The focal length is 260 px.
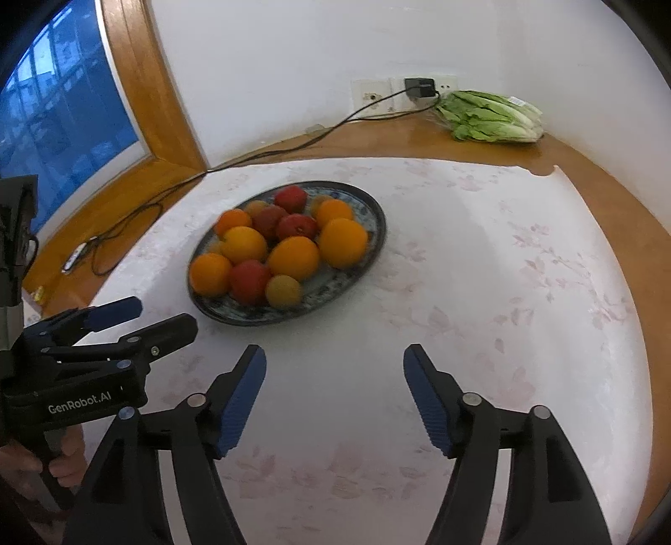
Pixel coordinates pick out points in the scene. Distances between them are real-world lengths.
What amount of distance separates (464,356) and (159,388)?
21.2 centimetres

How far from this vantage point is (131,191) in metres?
0.416

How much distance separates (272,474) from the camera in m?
0.107

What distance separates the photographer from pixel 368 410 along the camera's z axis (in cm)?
12.6

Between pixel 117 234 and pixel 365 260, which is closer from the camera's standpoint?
pixel 365 260

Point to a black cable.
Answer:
[190,180]

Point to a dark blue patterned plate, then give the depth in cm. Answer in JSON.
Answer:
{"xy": [252, 321], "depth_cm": 15.6}

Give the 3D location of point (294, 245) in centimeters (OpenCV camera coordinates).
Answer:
(-2.8, -2.4, 17.0)

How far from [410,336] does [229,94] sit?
515 mm

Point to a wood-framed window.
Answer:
[63, 126]

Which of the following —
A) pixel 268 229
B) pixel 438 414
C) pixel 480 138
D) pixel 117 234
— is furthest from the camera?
pixel 117 234

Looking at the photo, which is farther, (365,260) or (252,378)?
(365,260)

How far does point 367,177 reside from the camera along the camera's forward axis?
288 millimetres

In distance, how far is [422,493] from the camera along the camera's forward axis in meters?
0.089

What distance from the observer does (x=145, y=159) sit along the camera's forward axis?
15.36 inches

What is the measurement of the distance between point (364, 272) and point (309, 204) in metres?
0.118

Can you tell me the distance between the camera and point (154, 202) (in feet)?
1.403

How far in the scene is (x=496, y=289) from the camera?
6.10 inches

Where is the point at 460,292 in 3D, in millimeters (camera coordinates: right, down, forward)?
(84, 8, 162)

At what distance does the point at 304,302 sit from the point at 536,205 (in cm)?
25.2
